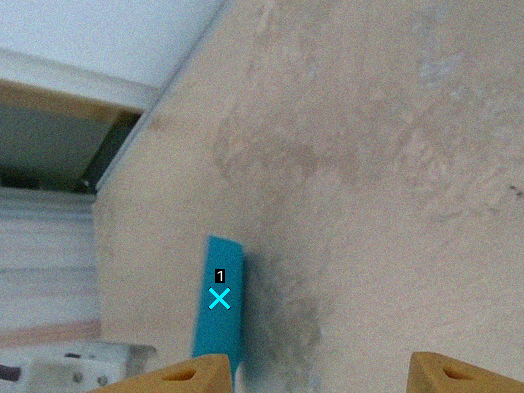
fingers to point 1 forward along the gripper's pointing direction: 24.0 centimetres.
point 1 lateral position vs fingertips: 9.0 centimetres to the left.
